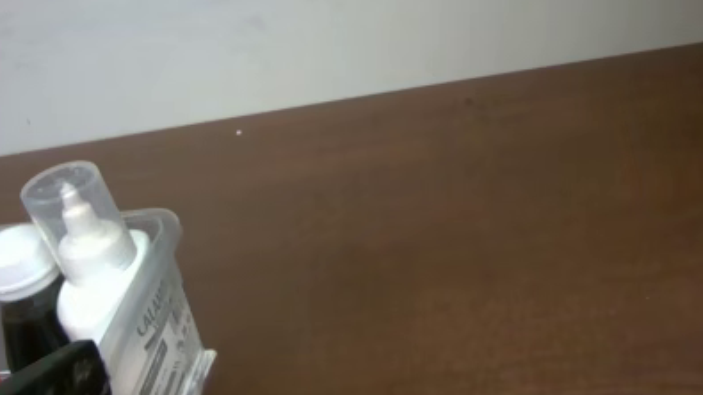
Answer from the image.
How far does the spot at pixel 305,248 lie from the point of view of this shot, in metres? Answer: around 0.415 metres
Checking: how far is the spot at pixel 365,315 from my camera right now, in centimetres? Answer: around 34.9 centimetres
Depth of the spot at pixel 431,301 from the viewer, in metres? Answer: around 0.349 metres
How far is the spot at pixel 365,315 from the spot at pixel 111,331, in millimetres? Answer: around 152 millimetres
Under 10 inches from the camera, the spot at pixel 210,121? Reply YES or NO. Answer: NO
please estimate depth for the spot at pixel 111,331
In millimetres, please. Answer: around 240 millimetres
